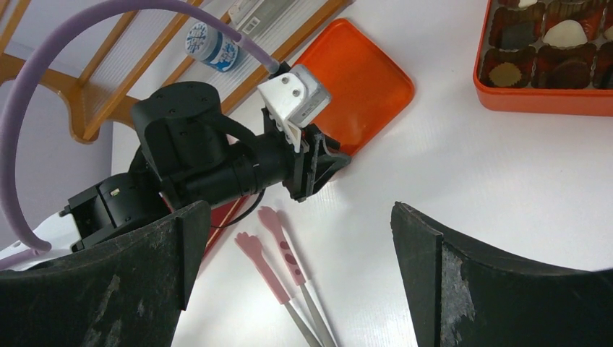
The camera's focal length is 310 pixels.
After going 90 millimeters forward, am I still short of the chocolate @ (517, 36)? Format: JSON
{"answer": true}

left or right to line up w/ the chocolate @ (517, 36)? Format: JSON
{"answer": "right"}

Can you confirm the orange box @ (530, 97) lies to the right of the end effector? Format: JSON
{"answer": true}

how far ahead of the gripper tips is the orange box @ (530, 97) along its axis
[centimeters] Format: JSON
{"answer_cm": 15.3}

